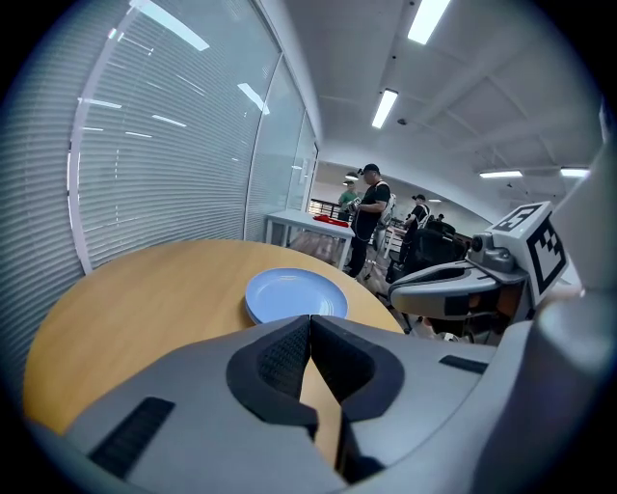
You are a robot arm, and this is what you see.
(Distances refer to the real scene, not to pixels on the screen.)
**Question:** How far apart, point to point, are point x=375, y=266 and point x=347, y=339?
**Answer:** 3.15 meters.

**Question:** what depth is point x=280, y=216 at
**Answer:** 1.65 meters.

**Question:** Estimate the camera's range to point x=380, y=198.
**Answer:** 1.69 meters.

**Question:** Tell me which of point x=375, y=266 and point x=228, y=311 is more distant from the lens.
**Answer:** Point x=375, y=266.

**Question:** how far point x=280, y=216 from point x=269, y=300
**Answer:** 1.40 meters.

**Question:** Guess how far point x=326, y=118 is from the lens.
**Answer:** 3.41 meters.

